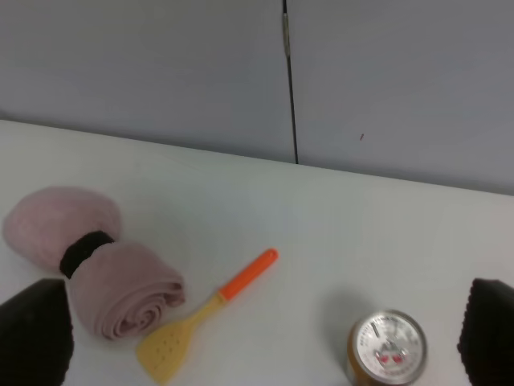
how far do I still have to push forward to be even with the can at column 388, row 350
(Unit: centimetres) 21.7 cm
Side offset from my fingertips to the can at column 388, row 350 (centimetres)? 10.9 cm right
